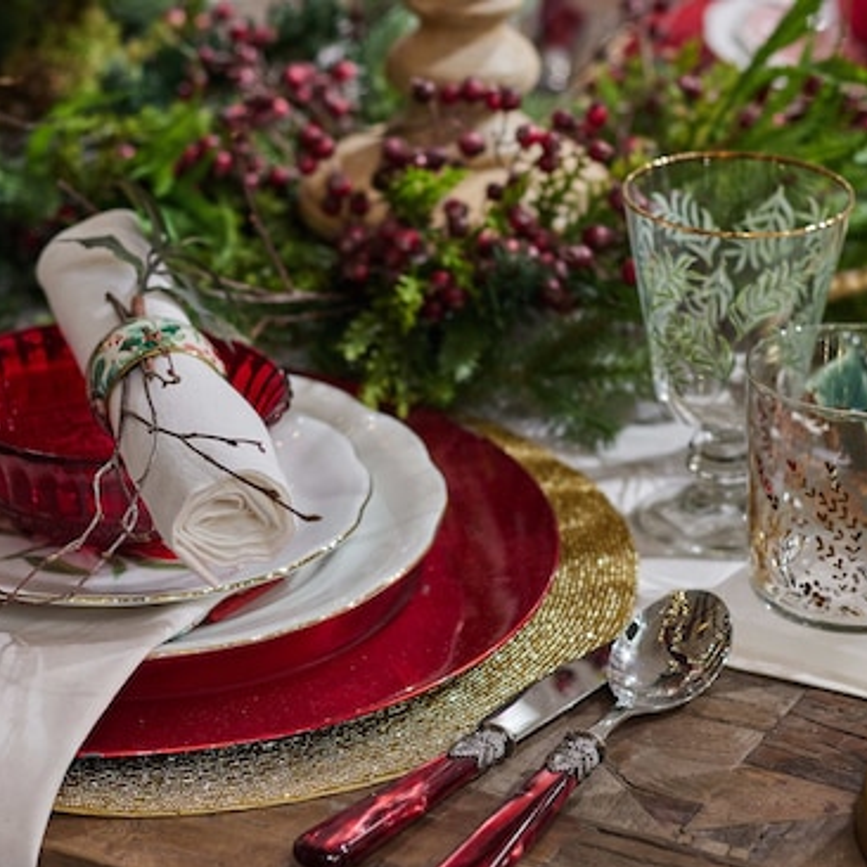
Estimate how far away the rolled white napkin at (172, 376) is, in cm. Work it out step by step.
Edges: (71, 226), (260, 565)
Physical size ≈ 16.3 cm
Size in the image = √((260 − 71)² + (565 − 226)²) = 388 px
Focal length ≈ 1940 px
Distance from the camera = focal length × physical size / size in the image = 1940 × 16.3 / 388 = 81.5 cm
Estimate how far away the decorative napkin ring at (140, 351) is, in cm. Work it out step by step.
Edges: (86, 388), (209, 340)
Physical size ≈ 5.9 cm
Size in the image = √((209 − 86)² + (388 − 340)²) = 132 px
Distance from the camera = focal length × physical size / size in the image = 1940 × 5.9 / 132 = 86.7 cm
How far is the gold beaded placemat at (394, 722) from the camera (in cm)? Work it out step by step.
Edges: (61, 814), (545, 451)
Physical size ≈ 24.4 cm
Size in the image = √((545 − 61)² + (814 − 451)²) = 605 px
Distance from the camera = focal length × physical size / size in the image = 1940 × 24.4 / 605 = 78.2 cm
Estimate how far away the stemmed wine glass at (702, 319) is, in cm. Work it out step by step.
Edges: (732, 151), (732, 556)
Physical size ≈ 20.7 cm
Size in the image = 556 − 151 = 405 px
Distance from the camera = focal length × physical size / size in the image = 1940 × 20.7 / 405 = 99.2 cm
